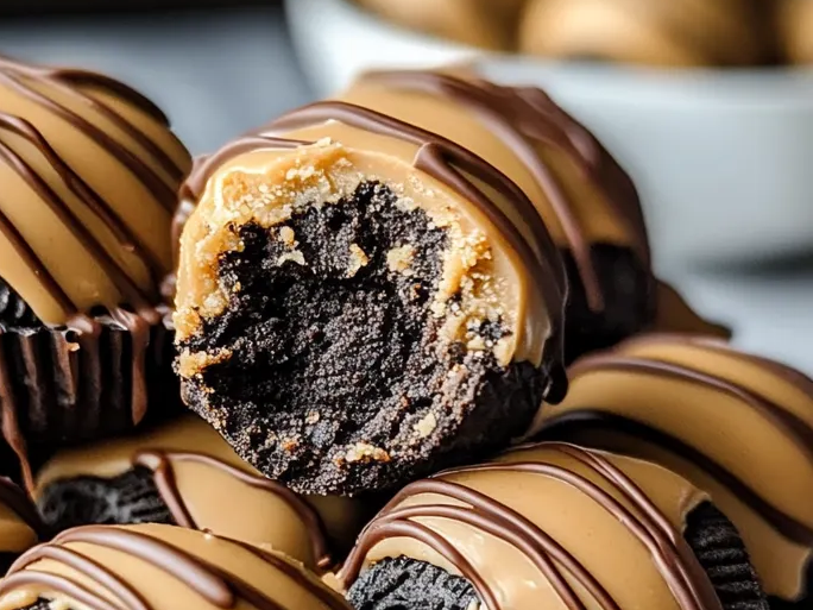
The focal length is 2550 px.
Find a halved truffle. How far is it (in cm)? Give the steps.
Pixel: (363, 302)
Opposite edges: (181, 214), (555, 390)
Apparent size = √((555 − 181)² + (390 − 214)²) = 413 px
Real size ≈ 4.2 cm
Depth = focal length × real size / apparent size = 2550 × 4.2 / 413 = 25.9 cm
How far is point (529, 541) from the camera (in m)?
0.243
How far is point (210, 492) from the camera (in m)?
0.267
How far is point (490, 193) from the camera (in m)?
0.254
